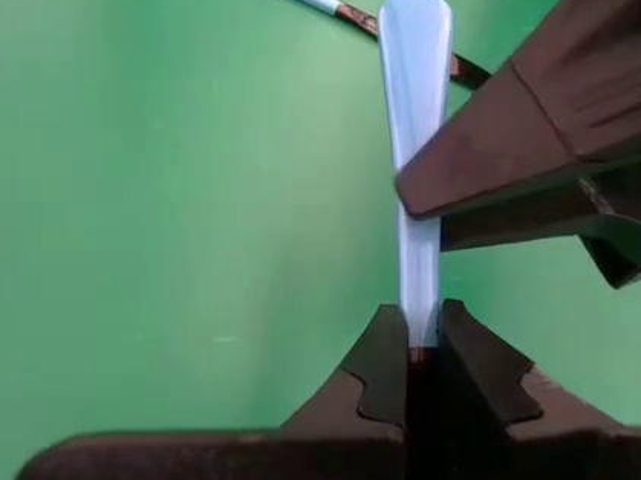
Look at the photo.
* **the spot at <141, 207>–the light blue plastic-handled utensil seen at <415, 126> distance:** 13.9 centimetres.
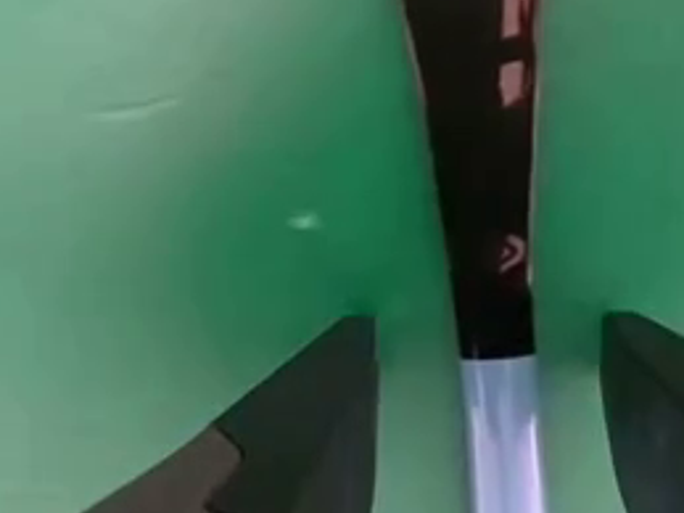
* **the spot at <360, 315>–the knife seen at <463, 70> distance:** 3.1 centimetres.
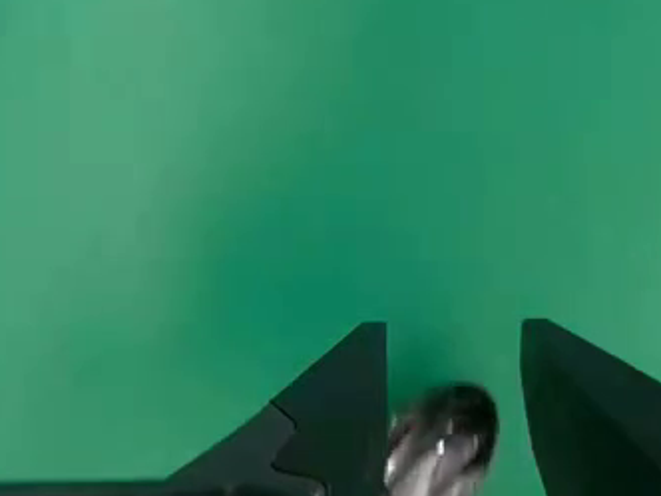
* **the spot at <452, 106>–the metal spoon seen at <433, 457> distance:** 9.4 centimetres.
